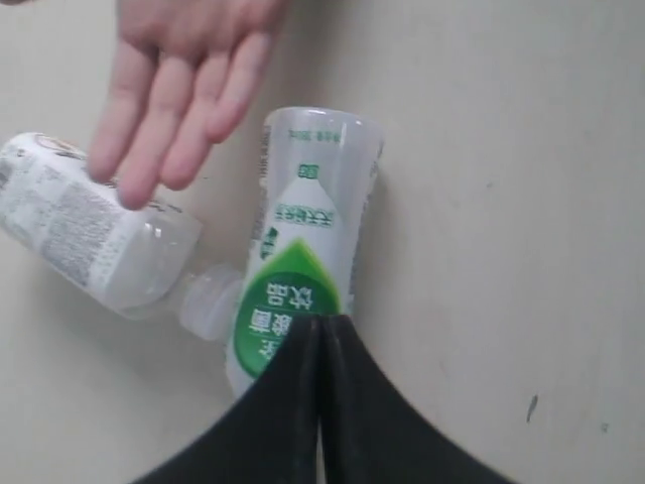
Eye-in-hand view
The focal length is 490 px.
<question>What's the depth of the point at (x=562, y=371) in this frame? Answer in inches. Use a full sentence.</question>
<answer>The distance from the camera to the point at (x=562, y=371) is 9.7 inches.</answer>
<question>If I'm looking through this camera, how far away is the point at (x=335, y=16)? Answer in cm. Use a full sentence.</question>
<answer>The point at (x=335, y=16) has a depth from the camera of 31.0 centimetres.</answer>
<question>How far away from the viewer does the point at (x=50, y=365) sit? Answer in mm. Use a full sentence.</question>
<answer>Relative to the camera, the point at (x=50, y=365) sits at a depth of 335 millimetres.</answer>
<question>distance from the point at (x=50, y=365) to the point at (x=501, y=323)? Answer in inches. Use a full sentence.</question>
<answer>distance from the point at (x=50, y=365) to the point at (x=501, y=323) is roughly 11.3 inches</answer>
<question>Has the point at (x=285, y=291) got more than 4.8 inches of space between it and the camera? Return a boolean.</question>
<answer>True</answer>
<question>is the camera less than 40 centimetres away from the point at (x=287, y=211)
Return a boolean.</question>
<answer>True</answer>
